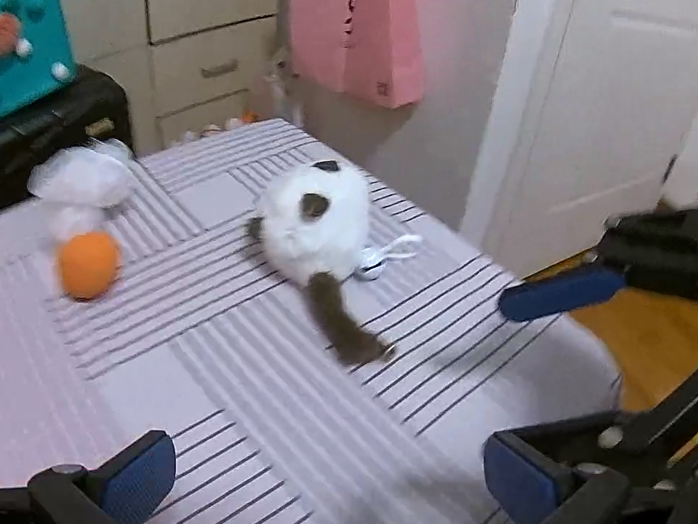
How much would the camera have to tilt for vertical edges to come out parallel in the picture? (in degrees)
41 deg
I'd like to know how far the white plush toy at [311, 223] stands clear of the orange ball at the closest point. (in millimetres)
88 millimetres
